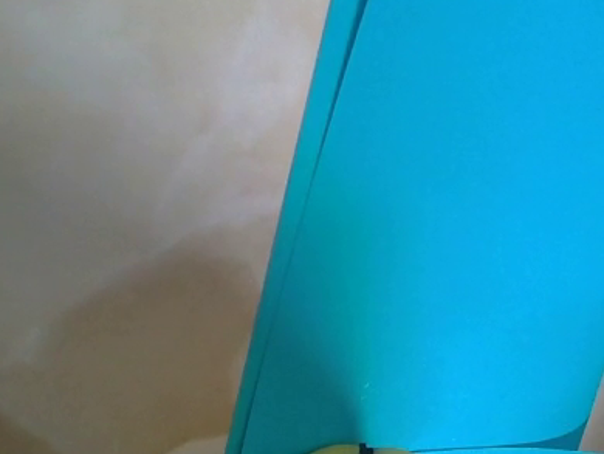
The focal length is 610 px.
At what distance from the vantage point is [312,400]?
0.085 metres

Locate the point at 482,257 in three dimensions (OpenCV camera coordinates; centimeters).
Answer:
(3.1, 0.5, 10.3)

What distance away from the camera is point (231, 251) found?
7.2cm

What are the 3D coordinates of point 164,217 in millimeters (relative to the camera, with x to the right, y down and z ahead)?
(-14, -1, 67)

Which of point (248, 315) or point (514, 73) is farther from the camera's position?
point (514, 73)

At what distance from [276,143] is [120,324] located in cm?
2.7

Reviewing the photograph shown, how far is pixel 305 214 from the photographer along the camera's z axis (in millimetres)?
78

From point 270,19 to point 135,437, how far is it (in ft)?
0.162

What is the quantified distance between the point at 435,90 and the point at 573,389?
87 mm

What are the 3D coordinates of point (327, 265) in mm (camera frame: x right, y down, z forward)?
(4, 5, 82)

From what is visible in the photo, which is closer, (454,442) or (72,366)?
(72,366)

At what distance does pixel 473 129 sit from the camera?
0.308 feet

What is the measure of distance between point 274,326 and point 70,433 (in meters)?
0.026

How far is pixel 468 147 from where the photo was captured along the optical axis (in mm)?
94

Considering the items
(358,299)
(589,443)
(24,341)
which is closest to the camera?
(24,341)

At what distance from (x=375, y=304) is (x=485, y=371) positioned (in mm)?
36

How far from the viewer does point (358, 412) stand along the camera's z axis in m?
0.092

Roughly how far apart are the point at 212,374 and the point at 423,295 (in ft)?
0.122

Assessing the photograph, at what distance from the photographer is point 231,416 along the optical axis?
3.05 inches

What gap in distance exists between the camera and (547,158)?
0.108 m

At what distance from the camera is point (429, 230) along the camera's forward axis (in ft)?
0.305

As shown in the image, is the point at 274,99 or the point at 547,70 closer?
the point at 274,99

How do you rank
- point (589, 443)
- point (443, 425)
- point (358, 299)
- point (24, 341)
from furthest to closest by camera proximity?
point (589, 443) > point (443, 425) > point (358, 299) > point (24, 341)
